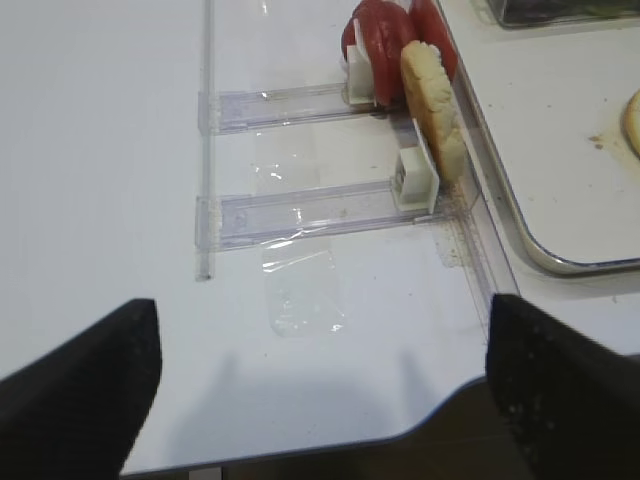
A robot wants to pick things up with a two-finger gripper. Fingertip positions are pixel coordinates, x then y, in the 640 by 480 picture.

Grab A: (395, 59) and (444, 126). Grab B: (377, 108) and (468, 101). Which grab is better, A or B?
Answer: B

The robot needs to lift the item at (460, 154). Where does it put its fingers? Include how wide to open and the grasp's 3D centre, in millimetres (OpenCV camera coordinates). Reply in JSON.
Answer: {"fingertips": [[377, 133], [468, 99]], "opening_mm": 62, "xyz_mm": [62, -61, 297]}

